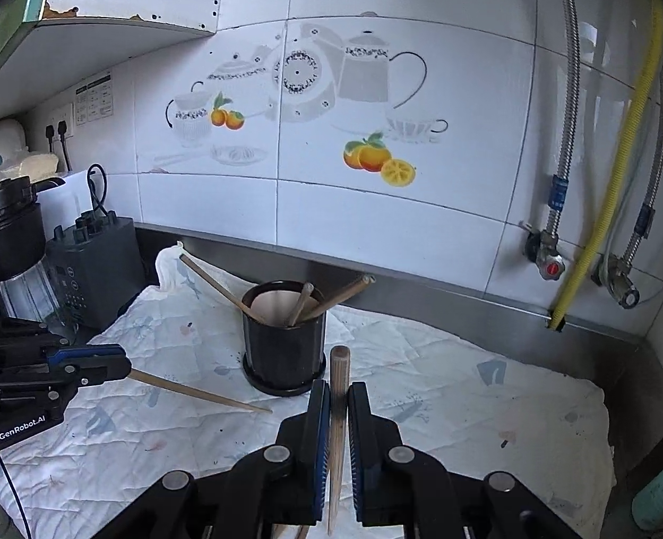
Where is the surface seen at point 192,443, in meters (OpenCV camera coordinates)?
(-0.157, 0.191, 0.303)

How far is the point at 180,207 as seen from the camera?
55.2 cm

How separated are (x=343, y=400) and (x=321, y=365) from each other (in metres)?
0.32

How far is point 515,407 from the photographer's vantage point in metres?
0.36

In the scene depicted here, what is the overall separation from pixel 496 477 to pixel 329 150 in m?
0.43

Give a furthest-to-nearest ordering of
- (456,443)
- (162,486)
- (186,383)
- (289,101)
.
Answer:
(289,101)
(186,383)
(456,443)
(162,486)

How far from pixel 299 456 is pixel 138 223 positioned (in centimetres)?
67.3

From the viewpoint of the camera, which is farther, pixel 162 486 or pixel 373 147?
pixel 373 147

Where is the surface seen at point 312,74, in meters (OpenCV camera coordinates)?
(-0.026, -0.266, 0.386)

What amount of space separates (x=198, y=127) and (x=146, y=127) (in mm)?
137

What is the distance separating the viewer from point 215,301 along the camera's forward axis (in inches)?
21.51

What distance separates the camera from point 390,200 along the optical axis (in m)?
0.43

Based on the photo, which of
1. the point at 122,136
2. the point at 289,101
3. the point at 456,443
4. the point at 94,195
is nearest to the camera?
the point at 456,443

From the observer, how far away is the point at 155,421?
12.54 inches

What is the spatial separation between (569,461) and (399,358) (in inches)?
11.34

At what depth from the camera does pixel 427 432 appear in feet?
1.12

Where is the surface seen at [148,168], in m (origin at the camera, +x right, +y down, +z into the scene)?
(-0.351, -0.203, 0.539)

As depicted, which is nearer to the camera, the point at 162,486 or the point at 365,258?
the point at 162,486

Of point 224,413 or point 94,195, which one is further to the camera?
point 94,195

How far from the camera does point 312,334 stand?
36.2cm

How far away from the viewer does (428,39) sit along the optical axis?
1.050ft

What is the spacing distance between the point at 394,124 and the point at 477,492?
407mm

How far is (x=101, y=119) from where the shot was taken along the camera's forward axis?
526 mm
